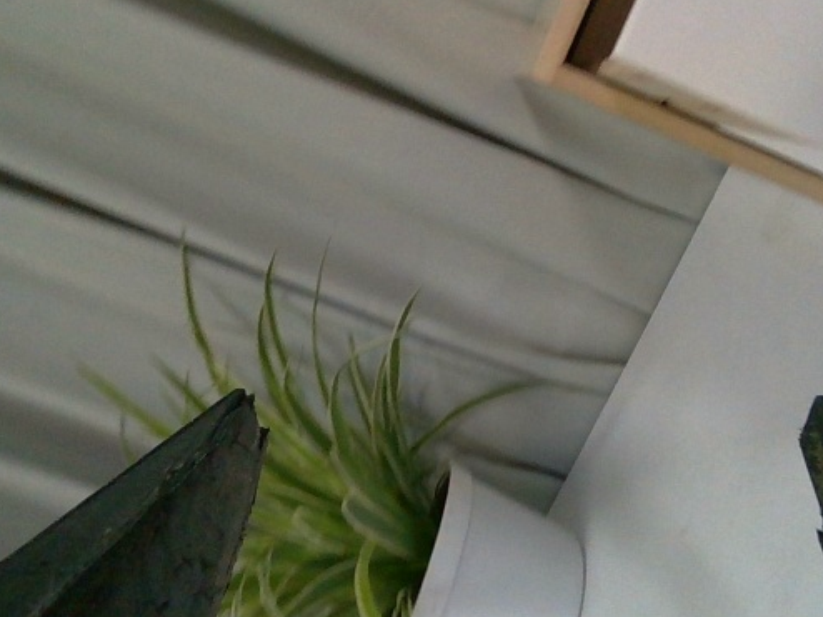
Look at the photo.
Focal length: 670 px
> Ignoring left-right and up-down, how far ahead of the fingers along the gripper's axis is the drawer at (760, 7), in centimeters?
About 14.0 centimeters
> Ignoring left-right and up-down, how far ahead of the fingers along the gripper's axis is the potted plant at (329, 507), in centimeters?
About 26.5 centimeters
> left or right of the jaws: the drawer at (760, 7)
Right
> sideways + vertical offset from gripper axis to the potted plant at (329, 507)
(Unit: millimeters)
Left by 108 millimeters, down by 325 millimeters
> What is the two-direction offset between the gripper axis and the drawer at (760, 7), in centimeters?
Right by 8.2 centimeters, up by 3.8 centimeters
